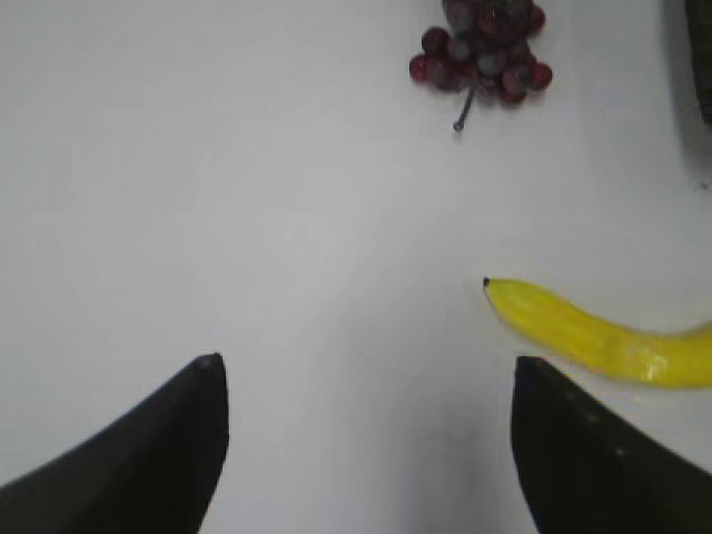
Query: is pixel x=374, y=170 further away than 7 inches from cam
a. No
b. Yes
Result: b.
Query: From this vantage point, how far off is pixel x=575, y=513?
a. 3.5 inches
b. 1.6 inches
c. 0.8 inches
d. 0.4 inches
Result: a.
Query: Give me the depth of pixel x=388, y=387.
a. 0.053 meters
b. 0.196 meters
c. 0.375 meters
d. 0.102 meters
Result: c.
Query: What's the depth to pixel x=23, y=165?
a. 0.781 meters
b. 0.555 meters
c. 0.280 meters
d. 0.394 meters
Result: d.
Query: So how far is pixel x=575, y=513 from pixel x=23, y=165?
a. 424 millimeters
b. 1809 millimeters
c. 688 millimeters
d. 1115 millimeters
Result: a.
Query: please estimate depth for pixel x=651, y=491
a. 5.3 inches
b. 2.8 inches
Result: b.
